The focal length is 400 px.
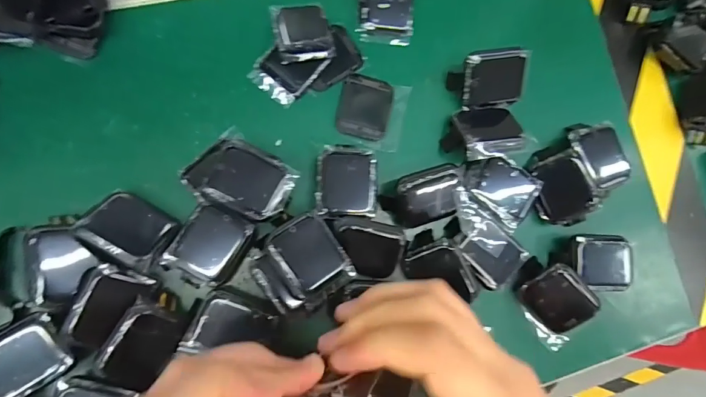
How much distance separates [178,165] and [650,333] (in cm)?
35.5

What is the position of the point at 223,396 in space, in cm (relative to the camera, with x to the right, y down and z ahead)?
(-3.6, 5.5, 10.9)

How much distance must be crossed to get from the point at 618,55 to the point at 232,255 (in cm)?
31.1

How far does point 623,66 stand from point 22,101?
40.0 cm

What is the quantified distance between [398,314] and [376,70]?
0.172 metres

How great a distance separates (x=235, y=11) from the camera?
0.259m

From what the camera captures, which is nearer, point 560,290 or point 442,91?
point 560,290

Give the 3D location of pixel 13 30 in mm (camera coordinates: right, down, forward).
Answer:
(-183, -90, 220)

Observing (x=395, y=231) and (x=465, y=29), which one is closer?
(x=395, y=231)

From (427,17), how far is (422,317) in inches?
8.35

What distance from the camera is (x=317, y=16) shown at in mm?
266

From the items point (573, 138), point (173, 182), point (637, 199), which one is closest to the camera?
point (173, 182)

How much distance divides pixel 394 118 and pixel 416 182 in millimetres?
51

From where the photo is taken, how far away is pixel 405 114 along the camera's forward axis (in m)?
0.269

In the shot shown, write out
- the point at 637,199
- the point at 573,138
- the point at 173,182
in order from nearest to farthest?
the point at 173,182 → the point at 573,138 → the point at 637,199

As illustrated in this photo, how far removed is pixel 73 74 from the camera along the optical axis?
23.5cm

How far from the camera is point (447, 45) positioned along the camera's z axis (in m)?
0.281

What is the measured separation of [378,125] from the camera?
0.265 metres

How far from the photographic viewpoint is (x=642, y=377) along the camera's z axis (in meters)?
1.072

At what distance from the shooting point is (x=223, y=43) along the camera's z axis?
256 millimetres

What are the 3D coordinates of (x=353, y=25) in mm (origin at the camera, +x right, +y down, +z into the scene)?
(0, -113, 268)

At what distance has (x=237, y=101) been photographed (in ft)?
0.825
